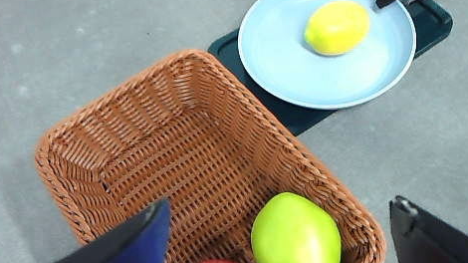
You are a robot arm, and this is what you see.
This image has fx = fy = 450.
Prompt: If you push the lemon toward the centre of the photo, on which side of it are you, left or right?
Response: right

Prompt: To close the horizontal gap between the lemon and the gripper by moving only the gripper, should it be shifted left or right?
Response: right

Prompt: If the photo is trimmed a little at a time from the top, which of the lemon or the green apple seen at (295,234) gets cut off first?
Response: the lemon

